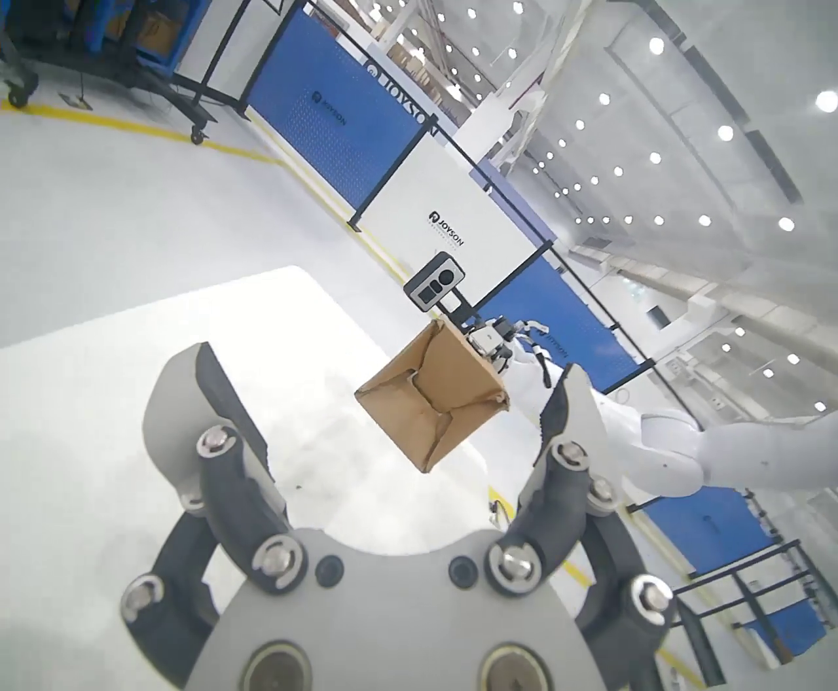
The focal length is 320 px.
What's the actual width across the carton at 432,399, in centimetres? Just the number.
8.7
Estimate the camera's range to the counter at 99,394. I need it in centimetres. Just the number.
25.3
